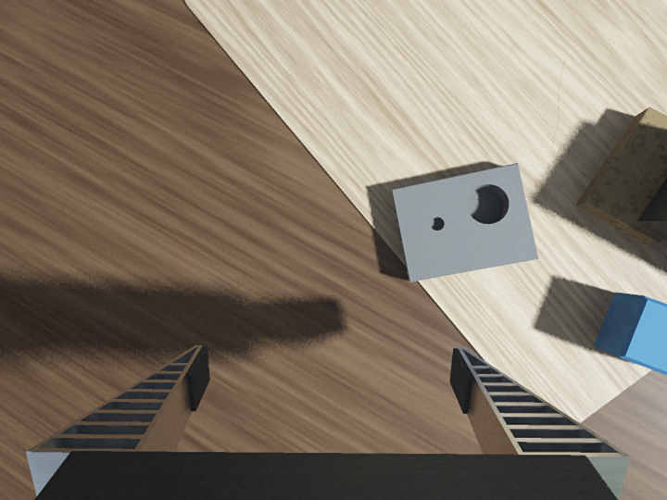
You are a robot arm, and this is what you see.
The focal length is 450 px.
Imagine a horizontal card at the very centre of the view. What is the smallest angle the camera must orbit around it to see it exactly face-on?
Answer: 9 deg
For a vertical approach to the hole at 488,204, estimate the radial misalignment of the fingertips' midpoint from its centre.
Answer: 97 mm
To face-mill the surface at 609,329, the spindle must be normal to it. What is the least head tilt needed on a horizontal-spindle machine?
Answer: 0 deg
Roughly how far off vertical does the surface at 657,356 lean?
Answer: 90 deg
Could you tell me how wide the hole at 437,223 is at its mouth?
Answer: 7 mm
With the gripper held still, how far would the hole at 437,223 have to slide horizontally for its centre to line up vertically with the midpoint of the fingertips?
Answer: 75 mm
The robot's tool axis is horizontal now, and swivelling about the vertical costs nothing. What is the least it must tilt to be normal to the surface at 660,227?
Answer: 0 deg
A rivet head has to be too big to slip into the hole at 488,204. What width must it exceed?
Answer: 19 mm
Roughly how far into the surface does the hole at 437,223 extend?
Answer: 4 mm
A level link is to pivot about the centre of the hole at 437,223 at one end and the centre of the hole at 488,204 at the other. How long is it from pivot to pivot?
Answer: 25 mm
